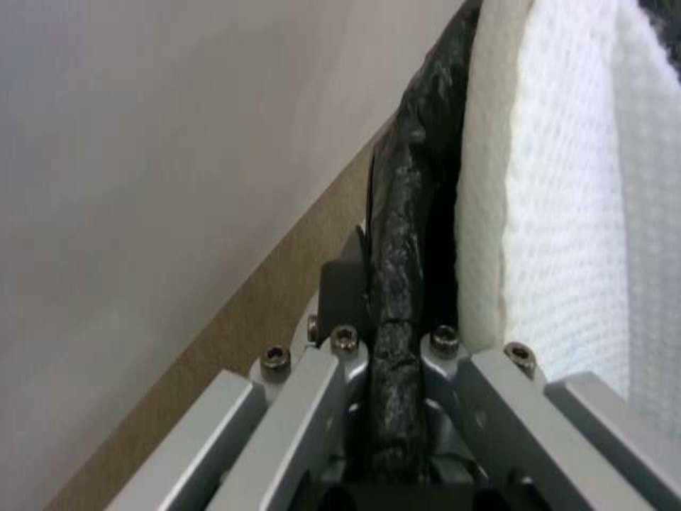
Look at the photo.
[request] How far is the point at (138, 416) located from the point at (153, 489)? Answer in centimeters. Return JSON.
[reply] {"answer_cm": 47.6}
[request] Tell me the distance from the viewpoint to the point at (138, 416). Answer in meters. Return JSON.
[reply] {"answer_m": 0.462}
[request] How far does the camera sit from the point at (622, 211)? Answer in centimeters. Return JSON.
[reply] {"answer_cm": 15.4}
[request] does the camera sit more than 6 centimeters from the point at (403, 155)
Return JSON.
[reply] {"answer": true}
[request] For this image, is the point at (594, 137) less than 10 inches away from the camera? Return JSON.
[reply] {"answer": true}
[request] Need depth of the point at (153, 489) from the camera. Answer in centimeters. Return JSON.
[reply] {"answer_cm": 6.5}
